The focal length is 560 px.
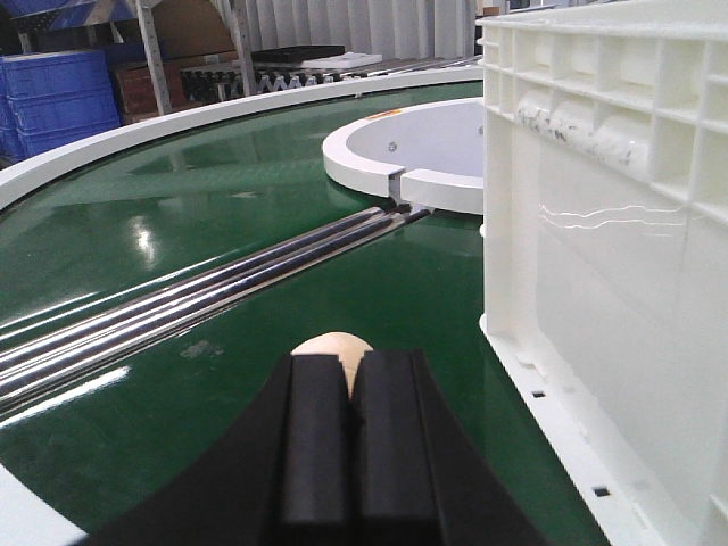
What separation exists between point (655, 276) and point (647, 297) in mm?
12

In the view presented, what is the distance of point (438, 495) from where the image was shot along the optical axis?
0.246 feet

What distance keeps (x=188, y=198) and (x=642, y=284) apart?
2.375ft

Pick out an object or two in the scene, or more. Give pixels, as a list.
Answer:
- white round hub (398, 160)

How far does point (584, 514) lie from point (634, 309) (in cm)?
11.8

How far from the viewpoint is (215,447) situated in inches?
3.45

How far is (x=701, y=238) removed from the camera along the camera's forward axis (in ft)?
0.597

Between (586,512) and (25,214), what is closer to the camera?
(586,512)

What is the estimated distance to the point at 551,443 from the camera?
0.319 metres

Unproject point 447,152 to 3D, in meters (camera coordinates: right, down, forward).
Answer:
(0.186, -0.195, 1.113)

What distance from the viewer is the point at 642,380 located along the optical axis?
23.8 centimetres

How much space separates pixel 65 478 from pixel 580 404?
30.1 cm

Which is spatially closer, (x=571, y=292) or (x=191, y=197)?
(x=571, y=292)

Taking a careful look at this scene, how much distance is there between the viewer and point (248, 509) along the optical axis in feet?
0.230

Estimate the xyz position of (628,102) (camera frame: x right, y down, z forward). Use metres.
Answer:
(0.099, -0.054, 0.205)

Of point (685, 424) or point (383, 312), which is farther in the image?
point (383, 312)

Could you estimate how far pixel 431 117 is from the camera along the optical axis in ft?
3.658

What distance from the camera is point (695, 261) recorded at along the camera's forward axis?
18.7 centimetres
